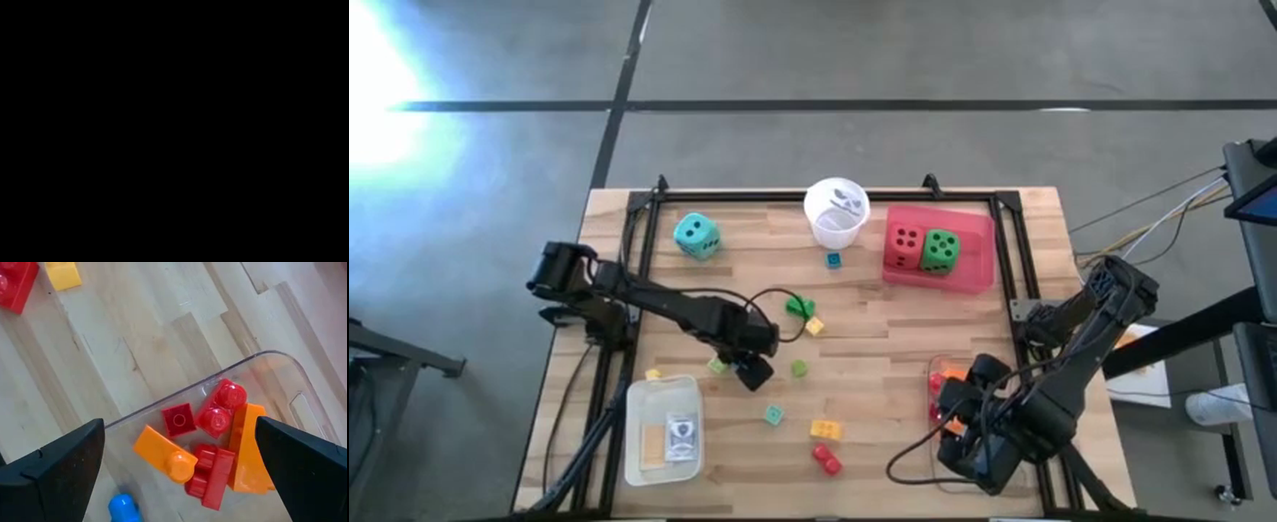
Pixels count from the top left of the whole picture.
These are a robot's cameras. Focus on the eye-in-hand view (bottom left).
**Question:** In this picture, how far from the camera is pixel (x=14, y=465)?
**Answer:** Approximately 2.5 in.

**Question:** Pixel (x=199, y=469) from pixel (x=14, y=465), distance?
**Answer:** Estimated: 8.5 in.

**Question:** What is the distance between the camera and pixel (x=122, y=435)?
**Answer:** Estimated at 10.9 in.

**Question:** camera to pixel (x=266, y=374) distance pls
**Answer:** The camera is 11.8 in from pixel (x=266, y=374).

**Question:** nearer the camera? pixel (x=321, y=424) or pixel (x=199, y=469)
**Answer:** I'd say pixel (x=199, y=469).

